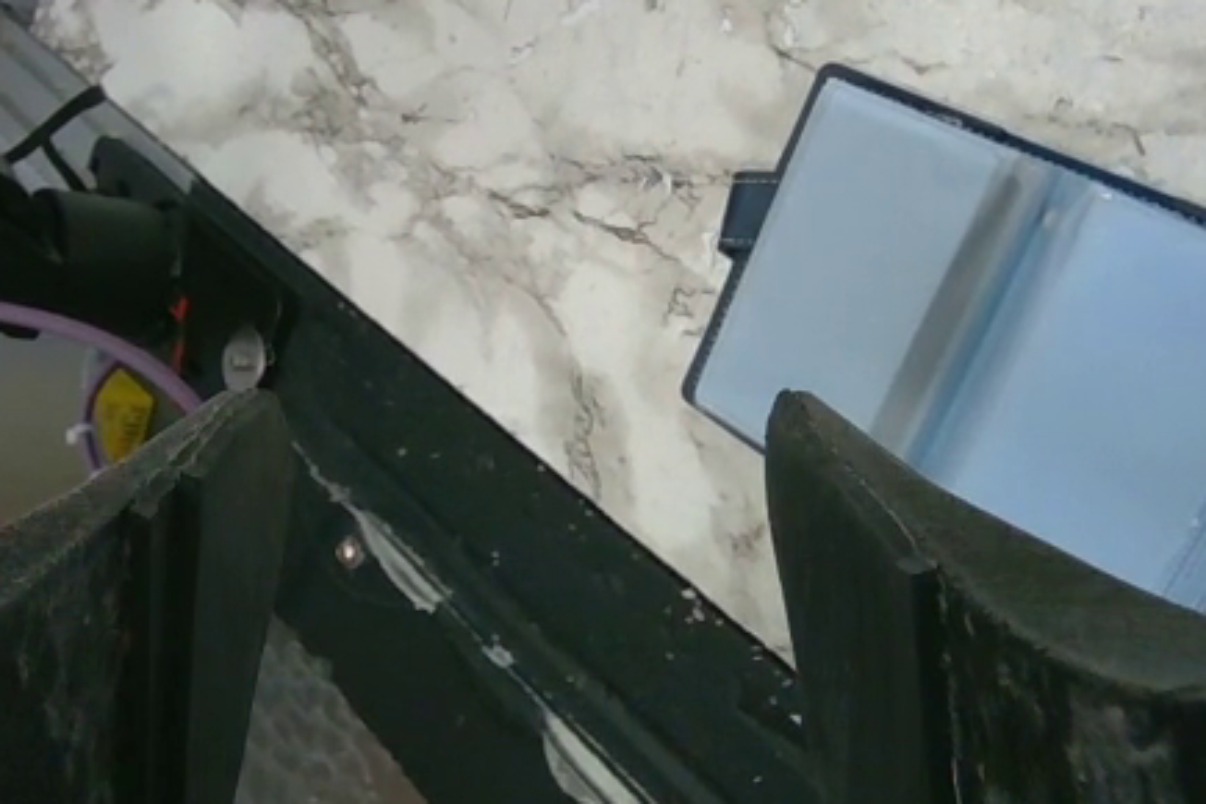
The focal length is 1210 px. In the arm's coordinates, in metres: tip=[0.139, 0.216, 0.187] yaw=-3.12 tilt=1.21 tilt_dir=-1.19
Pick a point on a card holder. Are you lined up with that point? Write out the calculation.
Card holder: at (927, 220)
Spot straight below the gripper: (1050, 446)
Gap right in the image ~ -0.024 m
Gap up in the image ~ 0.055 m
Image right, in the arm's axes = (cos(yaw), sin(yaw)) = (cos(-3.12), sin(-3.12)) = (-1.000, -0.022)
Image up, in the arm's axes = (-sin(yaw), cos(yaw)) = (0.022, -1.000)
Move = gap right * image right + gap up * image up = -0.024 * (-1.000, -0.022) + 0.055 * (0.022, -1.000) = (0.025, -0.054) m
New position = tip + move = (0.139, 0.216) + (0.025, -0.054) = (0.164, 0.162) m
Length of the move = sqrt(0.025**2 + (-0.054)**2) = 0.060 m
Lined up (within 0.02 m)? 0.060 >= 0.02, so no
